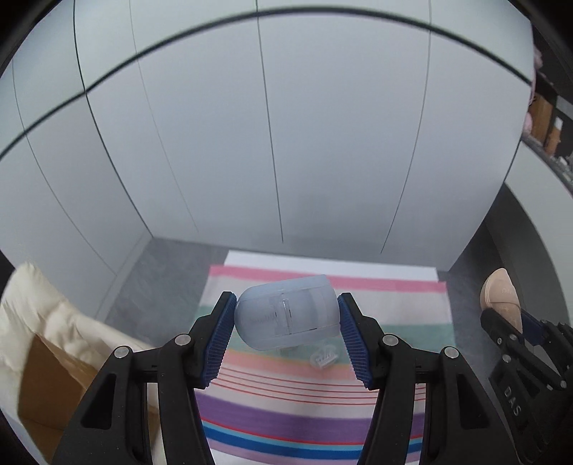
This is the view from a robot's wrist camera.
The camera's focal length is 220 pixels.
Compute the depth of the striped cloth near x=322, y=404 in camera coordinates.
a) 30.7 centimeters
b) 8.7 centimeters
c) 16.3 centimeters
a) 30.7 centimeters
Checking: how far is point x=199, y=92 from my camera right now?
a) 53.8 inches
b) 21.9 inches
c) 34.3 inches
b) 21.9 inches
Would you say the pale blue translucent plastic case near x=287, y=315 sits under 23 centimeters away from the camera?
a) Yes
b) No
a) Yes
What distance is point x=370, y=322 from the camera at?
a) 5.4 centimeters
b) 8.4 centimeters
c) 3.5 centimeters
b) 8.4 centimeters
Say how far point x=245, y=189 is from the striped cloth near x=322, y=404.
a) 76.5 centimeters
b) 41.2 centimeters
a) 76.5 centimeters
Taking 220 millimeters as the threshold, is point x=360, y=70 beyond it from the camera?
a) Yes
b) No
a) Yes
